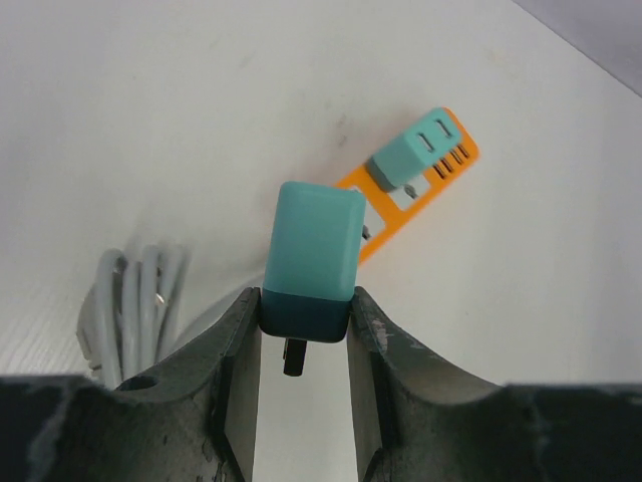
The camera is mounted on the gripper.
> Tell me how far into the scene the surface at (468, 119) sits, measured from the camera.
About 375 mm.
> Compare the depth of the surface at (298, 202) and the surface at (615, 37); which is closer to the camera?
The surface at (298, 202).
> Report the depth value at the surface at (417, 382).
About 73 mm.
